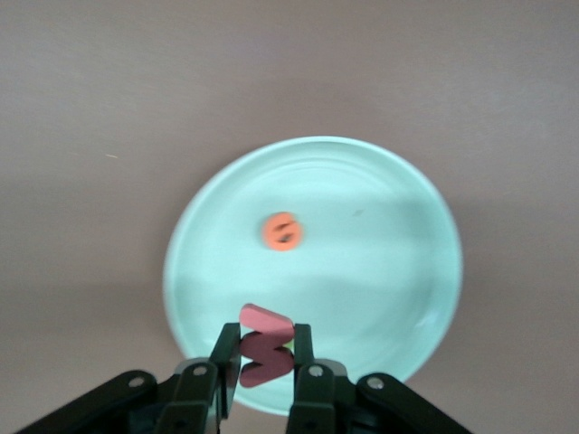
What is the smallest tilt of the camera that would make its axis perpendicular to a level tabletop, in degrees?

~12°

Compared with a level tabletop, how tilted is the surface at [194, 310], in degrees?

~42°

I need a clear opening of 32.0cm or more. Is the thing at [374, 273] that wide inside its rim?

no

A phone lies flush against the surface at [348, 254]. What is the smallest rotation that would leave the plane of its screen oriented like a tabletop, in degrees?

~1°

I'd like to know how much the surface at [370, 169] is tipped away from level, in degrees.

~34°

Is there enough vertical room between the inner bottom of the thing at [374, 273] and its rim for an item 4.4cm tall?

no

